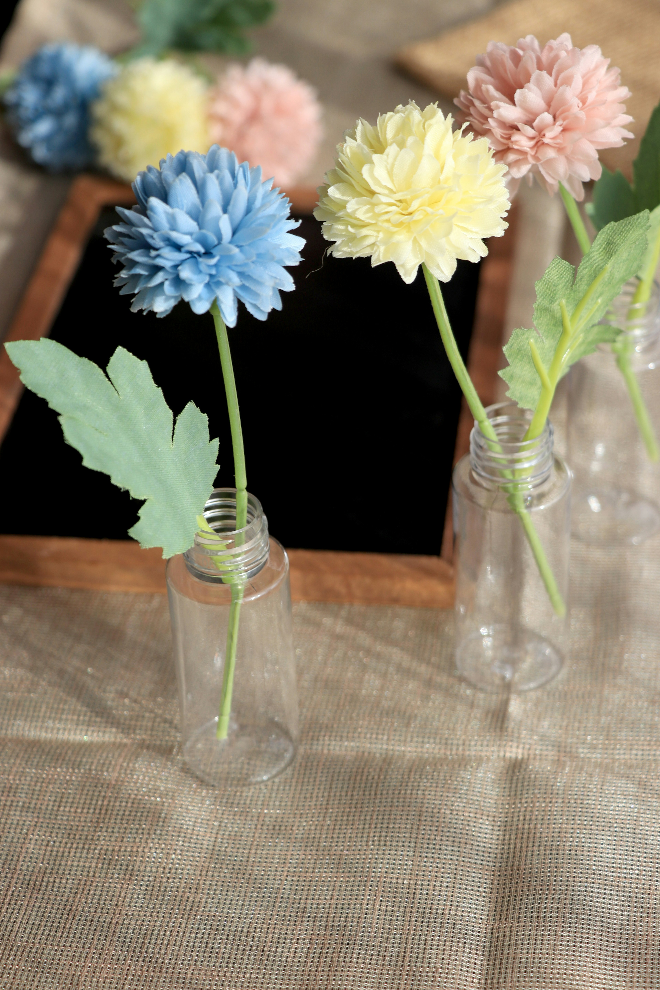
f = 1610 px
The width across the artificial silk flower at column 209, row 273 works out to 2 inches.
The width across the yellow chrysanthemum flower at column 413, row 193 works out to 2 inches.
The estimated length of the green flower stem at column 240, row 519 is 5 inches.
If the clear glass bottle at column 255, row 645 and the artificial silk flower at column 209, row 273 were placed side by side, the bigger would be the artificial silk flower.
